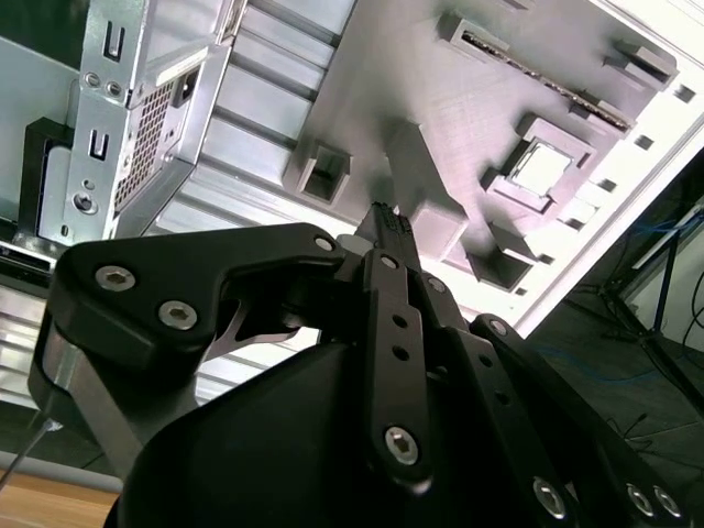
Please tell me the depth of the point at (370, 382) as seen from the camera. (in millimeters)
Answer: Around 76 mm.
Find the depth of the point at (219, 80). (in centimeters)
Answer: Roughly 29.9 cm.
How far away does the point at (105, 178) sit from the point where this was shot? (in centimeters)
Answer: About 16.4 cm from the camera.
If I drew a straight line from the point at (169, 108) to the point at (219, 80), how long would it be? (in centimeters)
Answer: Somewhere around 5.6 cm.
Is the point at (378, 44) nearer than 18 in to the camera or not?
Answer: Yes
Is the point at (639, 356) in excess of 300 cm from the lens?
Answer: No
